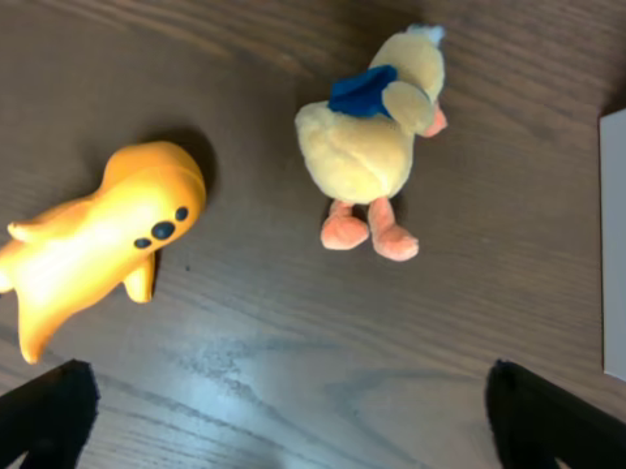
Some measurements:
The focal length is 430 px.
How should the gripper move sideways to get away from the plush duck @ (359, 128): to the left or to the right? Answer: Left.
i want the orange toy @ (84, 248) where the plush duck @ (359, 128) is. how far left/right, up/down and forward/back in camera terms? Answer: Right 15.6 centimetres / up 6.9 centimetres / forward 0.4 centimetres.
